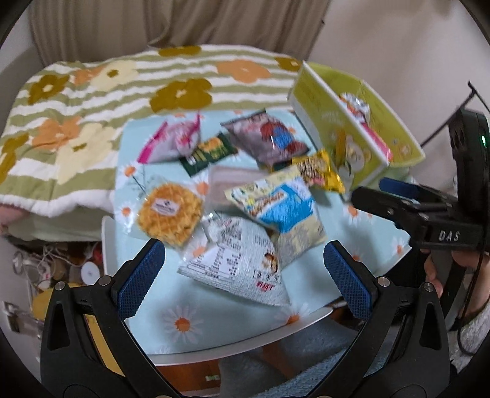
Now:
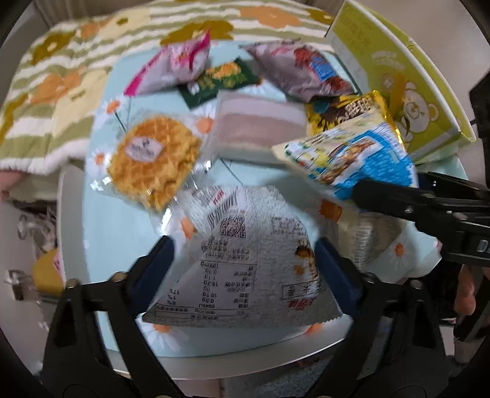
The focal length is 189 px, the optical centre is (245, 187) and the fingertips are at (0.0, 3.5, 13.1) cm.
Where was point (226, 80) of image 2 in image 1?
[214, 153]
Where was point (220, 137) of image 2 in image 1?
[214, 197]
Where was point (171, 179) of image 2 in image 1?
[187, 226]
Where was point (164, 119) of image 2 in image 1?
[176, 186]
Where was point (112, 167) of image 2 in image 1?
[141, 218]
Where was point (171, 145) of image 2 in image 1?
[184, 204]
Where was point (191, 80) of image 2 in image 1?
[189, 154]
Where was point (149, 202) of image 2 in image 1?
[173, 241]
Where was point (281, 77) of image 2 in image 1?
[252, 148]
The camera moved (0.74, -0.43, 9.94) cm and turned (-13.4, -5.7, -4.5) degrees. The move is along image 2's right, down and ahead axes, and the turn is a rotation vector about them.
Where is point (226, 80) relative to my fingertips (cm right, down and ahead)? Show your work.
Same point in image 1: (214, 153)
Lens distortion: too large to triangulate
Depth ≈ 20.7 cm
Right of the camera ≈ -2.3 cm
Down from the camera ≈ -13.4 cm
Offset = (right, down, depth) - fingertips = (-2.3, -13.4, 20.7) - (0.0, 3.5, 13.1) = (-2.3, -16.9, 7.6) cm
Between the fingers? no
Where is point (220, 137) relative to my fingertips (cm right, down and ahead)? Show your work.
Same point in image 1: (214, 197)
Lens distortion: small
Corrected for the turn = (214, 197) rotated by (13.4, 5.7, 4.5) degrees = (234, 151)
Disparity in x = 234 - 220 = 14 px
Pixels from centre = 234 - 245 = -11 px
Depth = (focal length * move right - pixels from centre * move ahead) / disparity = (189 * 0.74 - (-11) * 9.94) / 14 = (139.86 - (-109.34)) / 14 = 249.2 / 14 = 17.8 cm
Right of the camera ≈ -2.4 cm
Down from the camera ≈ -4.9 cm
Offset = (right, down, depth) - fingertips = (-2.4, -4.9, 17.8) - (0.0, 3.5, 13.1) = (-2.4, -8.4, 4.7) cm
Between the fingers? no
